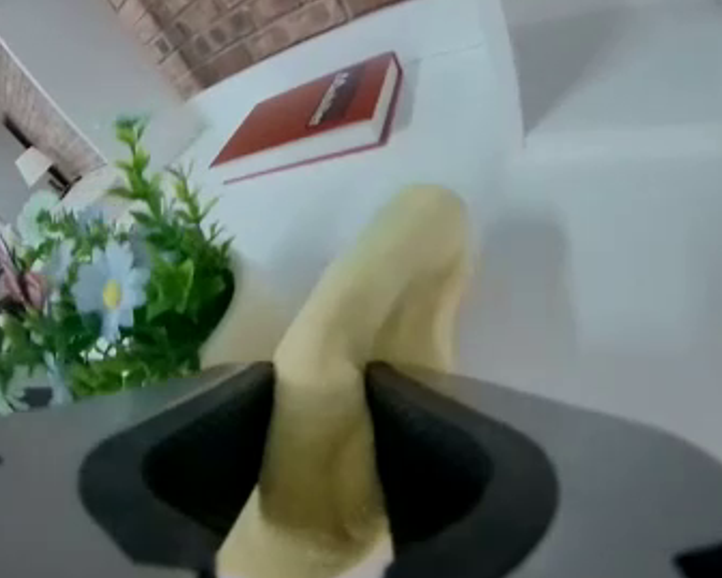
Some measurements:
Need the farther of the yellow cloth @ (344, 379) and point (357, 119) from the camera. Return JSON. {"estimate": "point (357, 119)"}
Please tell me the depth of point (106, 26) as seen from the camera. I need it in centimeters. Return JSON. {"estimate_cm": 40.1}
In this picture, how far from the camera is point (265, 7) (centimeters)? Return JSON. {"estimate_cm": 42.2}
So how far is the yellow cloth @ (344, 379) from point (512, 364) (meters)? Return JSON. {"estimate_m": 0.108}
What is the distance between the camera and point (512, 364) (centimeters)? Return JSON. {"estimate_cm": 17.3}
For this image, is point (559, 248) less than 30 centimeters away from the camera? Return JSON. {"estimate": true}
